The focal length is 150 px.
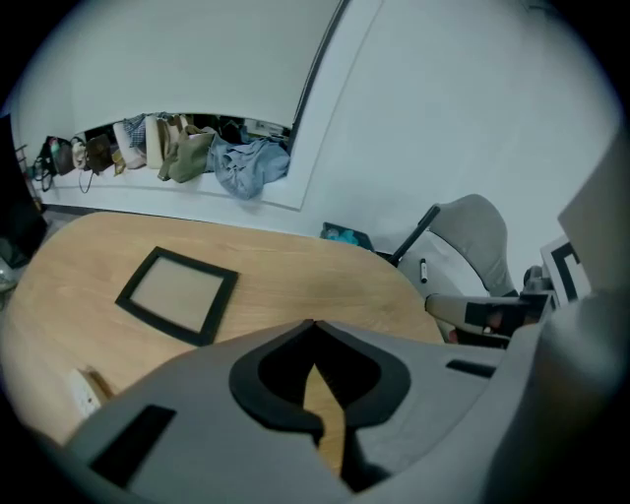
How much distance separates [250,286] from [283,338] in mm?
152

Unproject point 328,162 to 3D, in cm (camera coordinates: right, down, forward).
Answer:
(6.0, -37.7, 59.3)

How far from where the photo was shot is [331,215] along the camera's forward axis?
2.595ft

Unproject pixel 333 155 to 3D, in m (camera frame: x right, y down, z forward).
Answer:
(0.079, -0.403, 0.570)

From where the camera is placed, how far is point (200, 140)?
43.3 cm

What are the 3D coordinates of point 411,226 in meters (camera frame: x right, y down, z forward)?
(0.683, -0.159, 0.932)

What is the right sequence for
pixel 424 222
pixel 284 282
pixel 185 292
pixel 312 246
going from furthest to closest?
1. pixel 424 222
2. pixel 312 246
3. pixel 284 282
4. pixel 185 292

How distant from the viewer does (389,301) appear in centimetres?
27.9

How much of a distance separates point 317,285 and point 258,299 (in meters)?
0.100

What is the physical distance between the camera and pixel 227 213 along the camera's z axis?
692 mm

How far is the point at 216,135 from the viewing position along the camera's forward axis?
0.497 m

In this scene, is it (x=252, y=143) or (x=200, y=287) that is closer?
(x=200, y=287)

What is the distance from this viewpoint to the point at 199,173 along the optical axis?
0.498 metres

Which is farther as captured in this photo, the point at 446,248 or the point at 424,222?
the point at 446,248

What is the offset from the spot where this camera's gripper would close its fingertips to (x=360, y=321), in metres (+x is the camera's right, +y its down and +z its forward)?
(0.069, 0.067, 0.118)

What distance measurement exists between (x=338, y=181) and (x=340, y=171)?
0.157 feet

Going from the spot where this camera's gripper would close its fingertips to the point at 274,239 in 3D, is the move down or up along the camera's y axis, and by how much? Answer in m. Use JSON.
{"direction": "up", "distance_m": 0.073}

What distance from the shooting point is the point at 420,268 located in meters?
0.436

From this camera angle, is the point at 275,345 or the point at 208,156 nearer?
the point at 275,345

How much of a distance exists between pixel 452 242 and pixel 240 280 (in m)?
0.817

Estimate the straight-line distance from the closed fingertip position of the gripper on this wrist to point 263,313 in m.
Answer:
0.116

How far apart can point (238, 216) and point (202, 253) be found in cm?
56.9

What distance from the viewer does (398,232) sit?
37.74 inches

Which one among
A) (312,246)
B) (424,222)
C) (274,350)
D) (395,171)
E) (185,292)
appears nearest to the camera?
(274,350)

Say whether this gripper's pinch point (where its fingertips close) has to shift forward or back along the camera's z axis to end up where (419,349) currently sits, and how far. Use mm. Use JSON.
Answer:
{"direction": "back", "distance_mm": 53}

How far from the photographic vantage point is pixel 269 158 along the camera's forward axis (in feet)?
2.063

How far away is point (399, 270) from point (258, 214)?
67.3 centimetres
